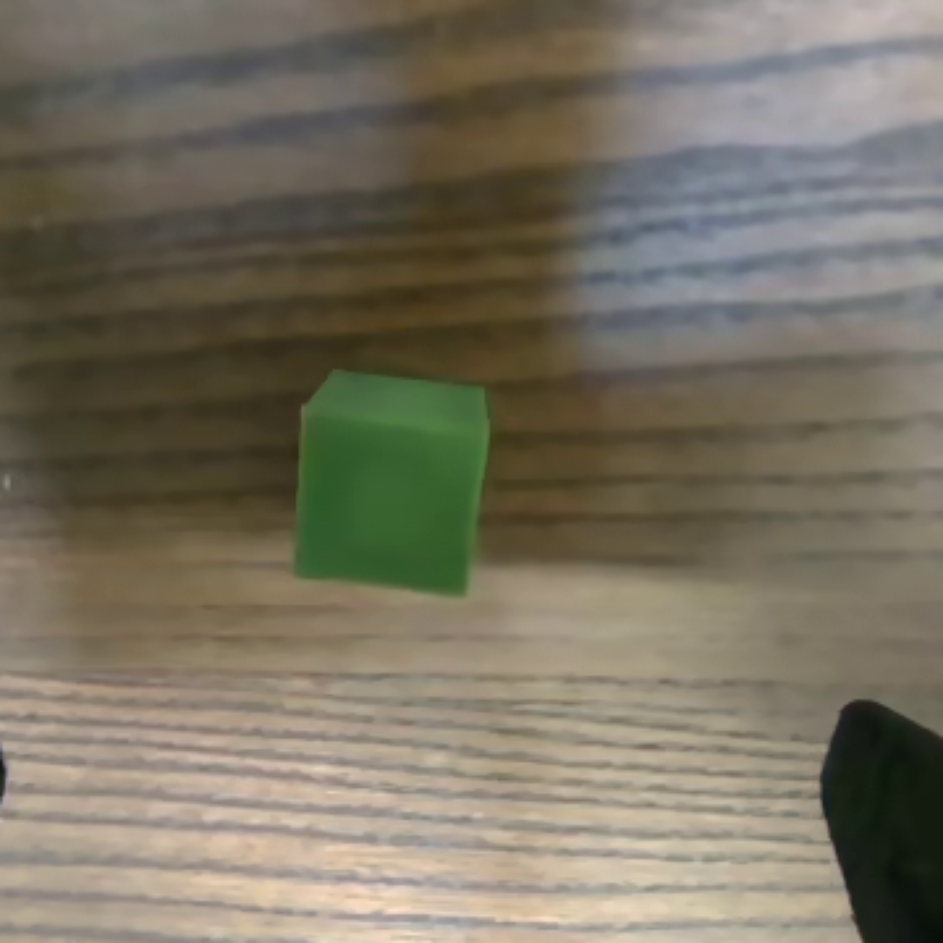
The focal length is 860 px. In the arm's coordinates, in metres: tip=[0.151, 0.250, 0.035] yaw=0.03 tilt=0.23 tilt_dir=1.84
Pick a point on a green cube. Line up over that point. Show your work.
Green cube: at (391, 483)
Spot straight below the gripper: (431, 565)
Error right in the picture: about -0.005 m
Error up in the picture: about 0.023 m
Picture right, in the arm's axes = (cos(yaw), sin(yaw)) = (cos(0.03), sin(0.03)) = (1.000, 0.030)
Picture up, in the arm's axes = (-sin(yaw), cos(yaw)) = (-0.030, 1.000)
Move = error right * picture right + error up * picture up = -0.005 * (1.000, 0.030) + 0.023 * (-0.030, 1.000) = (-0.006, 0.023) m
Goal = tip + move = (0.151, 0.250) + (-0.006, 0.023) = (0.145, 0.273) m
Length of the move = sqrt((-0.006)^2 + 0.023^2) = 0.024 m
Lined up before moving (within 0.02 m)? 0.024 >= 0.02, so no
